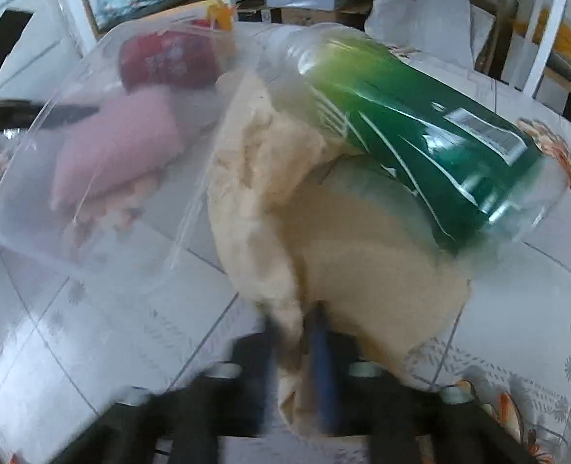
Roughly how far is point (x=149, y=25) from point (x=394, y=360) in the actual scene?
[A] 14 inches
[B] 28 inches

[A]

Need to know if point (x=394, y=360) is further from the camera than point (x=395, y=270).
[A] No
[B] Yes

[A]

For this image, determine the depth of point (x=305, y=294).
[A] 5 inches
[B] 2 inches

[A]

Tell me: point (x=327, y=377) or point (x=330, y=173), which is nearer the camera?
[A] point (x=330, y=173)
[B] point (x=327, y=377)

[B]

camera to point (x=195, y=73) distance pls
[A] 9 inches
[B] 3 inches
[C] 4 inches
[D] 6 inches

[A]

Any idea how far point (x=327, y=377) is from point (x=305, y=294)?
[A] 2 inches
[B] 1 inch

[A]

